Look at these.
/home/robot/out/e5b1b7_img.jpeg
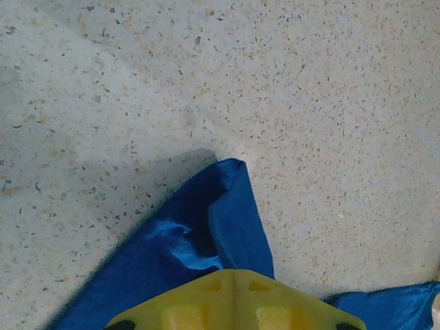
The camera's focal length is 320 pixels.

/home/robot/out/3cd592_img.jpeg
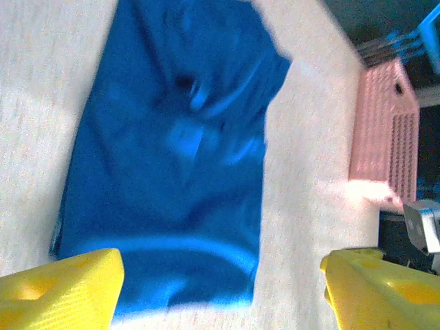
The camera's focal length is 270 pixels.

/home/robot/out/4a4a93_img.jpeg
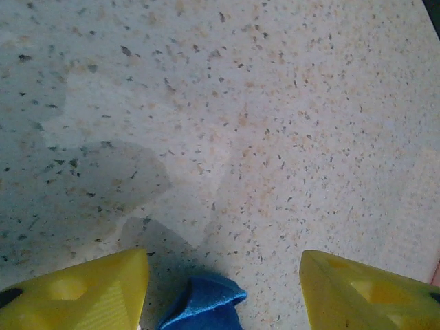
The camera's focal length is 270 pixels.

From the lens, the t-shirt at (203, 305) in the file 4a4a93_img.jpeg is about 11.8 centimeters away.
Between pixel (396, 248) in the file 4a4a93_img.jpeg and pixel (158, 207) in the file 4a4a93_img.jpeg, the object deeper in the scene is pixel (396, 248) in the file 4a4a93_img.jpeg.
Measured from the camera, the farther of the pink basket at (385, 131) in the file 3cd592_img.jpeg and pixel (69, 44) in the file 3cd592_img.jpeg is the pink basket at (385, 131) in the file 3cd592_img.jpeg.
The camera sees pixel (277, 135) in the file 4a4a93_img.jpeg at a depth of 14.8 centimeters.
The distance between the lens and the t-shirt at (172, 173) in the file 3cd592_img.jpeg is 26.8 centimeters.
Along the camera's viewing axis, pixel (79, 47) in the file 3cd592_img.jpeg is 23.1 centimeters out.
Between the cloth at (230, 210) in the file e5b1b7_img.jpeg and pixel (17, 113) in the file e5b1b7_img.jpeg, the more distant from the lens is the cloth at (230, 210) in the file e5b1b7_img.jpeg.
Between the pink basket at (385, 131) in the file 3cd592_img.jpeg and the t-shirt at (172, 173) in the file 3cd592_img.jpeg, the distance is 53.6 centimeters.
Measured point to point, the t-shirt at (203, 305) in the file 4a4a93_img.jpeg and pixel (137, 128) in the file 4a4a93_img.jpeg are 8.2 centimeters apart.
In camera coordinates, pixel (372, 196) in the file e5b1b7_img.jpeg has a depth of 34.9 centimeters.
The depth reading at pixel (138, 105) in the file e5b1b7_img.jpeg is 18.3 centimeters.
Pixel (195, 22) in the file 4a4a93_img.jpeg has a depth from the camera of 10.5 centimeters.
